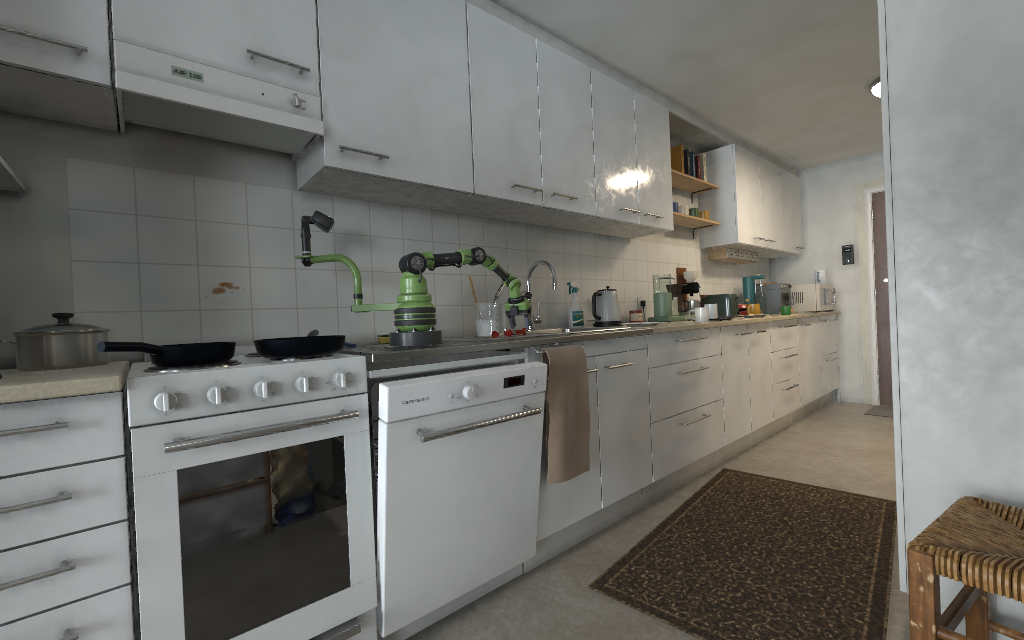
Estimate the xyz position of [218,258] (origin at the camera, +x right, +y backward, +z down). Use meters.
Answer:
(-1.006, -1.486, -0.211)

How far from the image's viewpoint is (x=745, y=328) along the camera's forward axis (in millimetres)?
2870

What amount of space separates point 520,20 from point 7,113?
184.2 centimetres

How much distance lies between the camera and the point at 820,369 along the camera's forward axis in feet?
12.837

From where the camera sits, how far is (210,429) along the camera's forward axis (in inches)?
37.71

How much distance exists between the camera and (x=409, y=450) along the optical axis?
1192mm

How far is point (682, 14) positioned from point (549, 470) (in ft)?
7.059

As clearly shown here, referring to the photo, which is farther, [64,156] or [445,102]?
[445,102]

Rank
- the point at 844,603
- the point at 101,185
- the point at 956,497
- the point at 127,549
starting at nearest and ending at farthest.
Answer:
the point at 127,549 → the point at 956,497 → the point at 101,185 → the point at 844,603

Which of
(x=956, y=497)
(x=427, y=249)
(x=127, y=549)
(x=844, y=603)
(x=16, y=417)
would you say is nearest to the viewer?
(x=16, y=417)

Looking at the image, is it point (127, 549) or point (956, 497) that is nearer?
point (127, 549)

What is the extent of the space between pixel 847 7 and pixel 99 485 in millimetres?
3231

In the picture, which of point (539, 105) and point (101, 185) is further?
point (539, 105)

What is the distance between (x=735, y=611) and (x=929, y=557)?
68.8 cm

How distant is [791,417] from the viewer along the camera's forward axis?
3.592 meters

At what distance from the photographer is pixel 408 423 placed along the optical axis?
1.180 metres

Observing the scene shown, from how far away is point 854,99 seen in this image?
2.985 m

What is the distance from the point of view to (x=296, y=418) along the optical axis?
107.2 centimetres

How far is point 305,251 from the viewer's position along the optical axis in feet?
4.969

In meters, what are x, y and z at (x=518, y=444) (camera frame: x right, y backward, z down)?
(0.022, -1.463, 0.420)

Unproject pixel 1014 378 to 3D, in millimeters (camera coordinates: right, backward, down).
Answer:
(1300, -1122, 151)

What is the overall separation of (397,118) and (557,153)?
0.849 m

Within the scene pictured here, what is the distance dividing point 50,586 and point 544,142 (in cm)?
210.9
